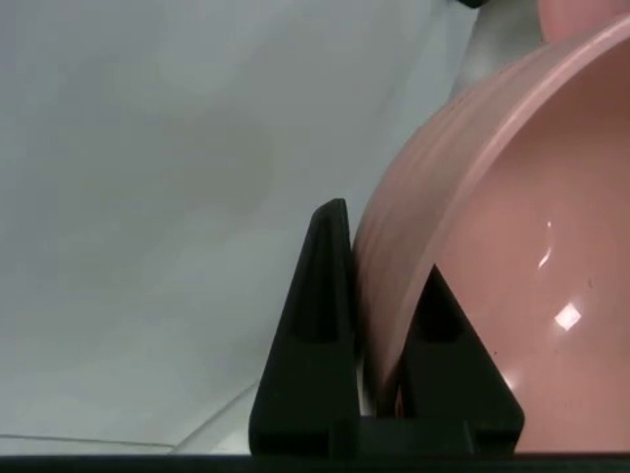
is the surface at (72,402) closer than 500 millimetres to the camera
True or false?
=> True
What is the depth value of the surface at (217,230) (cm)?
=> Looks like 24.8 centimetres.
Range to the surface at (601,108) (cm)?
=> Its depth is about 11.8 centimetres.
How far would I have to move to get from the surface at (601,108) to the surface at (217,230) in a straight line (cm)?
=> roughly 19.1 centimetres
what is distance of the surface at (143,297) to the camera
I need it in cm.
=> 24.6 centimetres from the camera.
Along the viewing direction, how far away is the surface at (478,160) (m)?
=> Close to 0.070 metres.
